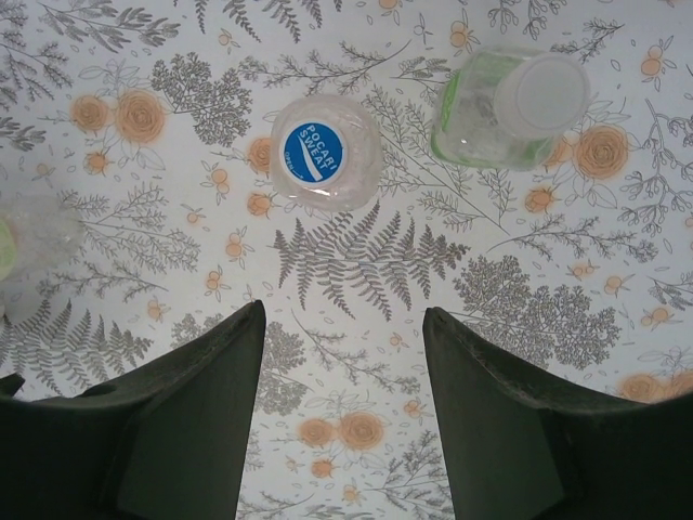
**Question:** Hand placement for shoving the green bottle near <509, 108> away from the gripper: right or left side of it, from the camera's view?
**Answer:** left

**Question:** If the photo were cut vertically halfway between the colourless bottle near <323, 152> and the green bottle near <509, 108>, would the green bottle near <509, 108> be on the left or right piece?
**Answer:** right

